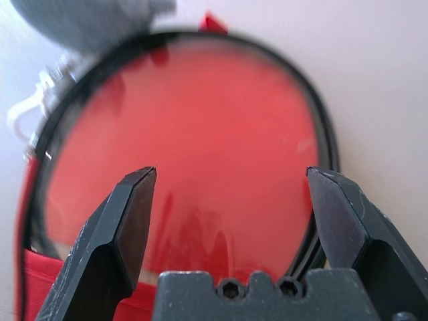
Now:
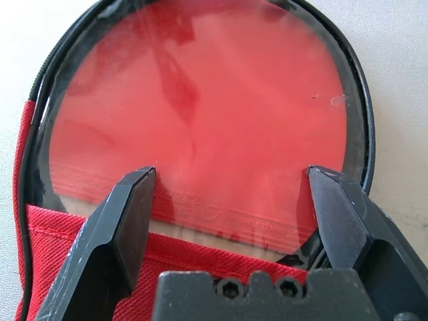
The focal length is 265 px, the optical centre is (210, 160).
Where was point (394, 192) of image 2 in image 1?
hidden
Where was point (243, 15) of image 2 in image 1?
[227, 56]
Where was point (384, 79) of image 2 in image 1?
[352, 124]
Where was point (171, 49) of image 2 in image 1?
[158, 86]
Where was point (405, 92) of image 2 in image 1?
[371, 139]
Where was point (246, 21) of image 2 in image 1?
[229, 62]
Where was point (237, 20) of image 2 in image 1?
[220, 60]
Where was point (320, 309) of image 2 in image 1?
on the gripper
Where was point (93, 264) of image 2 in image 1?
on the gripper
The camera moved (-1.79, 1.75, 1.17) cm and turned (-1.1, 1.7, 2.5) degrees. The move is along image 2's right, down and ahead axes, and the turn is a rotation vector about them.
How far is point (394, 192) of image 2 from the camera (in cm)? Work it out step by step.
Same point in image 1: hidden, so can't triangulate
Estimated depth ≈ 12.0 cm
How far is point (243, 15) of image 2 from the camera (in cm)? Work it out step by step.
Same point in image 1: (227, 56)
Lens distortion: small
With the camera's turn undone = (227, 56) rotated by (1.1, -1.7, -2.5) degrees = (215, 50)
Parallax in y = 50 − 15 = 35 px
Pixels from centre = 50 − 160 = -110 px
Depth = (focal length × move down − pixels from centre × move ahead) ÷ parallax = (265 × 1.75 − (-110) × 1.17) ÷ 35 = (463.75 − (-128.7)) ÷ 35 = 592.45 ÷ 35 = 16.9 cm
